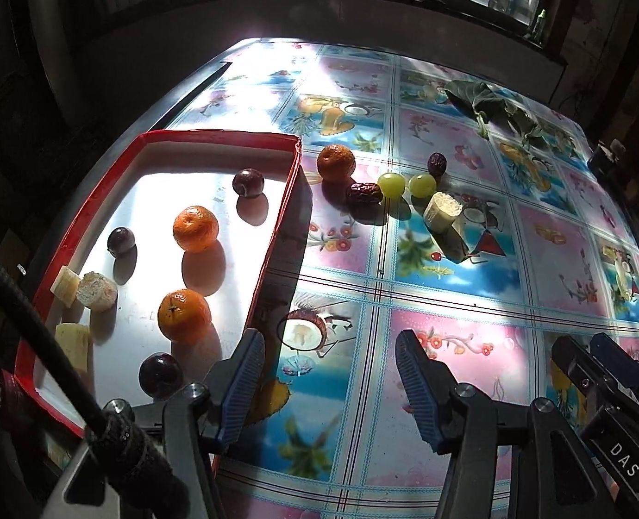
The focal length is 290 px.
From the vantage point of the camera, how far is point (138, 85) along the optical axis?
1185 millimetres

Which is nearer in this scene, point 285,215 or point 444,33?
point 285,215

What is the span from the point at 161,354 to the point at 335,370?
0.114m

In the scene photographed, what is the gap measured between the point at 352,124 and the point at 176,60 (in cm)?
140.4

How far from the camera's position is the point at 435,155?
0.268 metres

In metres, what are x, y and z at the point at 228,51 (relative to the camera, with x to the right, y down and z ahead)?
(-0.204, -0.457, 0.484)

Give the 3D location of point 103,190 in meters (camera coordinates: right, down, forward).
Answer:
(-0.229, -0.073, 0.232)

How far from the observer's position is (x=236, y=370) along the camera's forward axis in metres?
0.090

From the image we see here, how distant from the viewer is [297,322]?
193 mm

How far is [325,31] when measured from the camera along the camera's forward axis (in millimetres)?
950

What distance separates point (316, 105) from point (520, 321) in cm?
35.0

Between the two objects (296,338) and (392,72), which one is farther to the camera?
(392,72)

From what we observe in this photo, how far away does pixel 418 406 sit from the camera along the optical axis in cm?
8.3

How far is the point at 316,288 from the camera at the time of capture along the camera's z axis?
0.208 meters

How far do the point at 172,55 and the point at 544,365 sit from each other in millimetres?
1740

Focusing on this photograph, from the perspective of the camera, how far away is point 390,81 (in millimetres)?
405

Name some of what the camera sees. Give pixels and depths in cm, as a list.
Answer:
- red tray [240, 256]: 21.7 cm
- desk [564, 272]: 22.1 cm
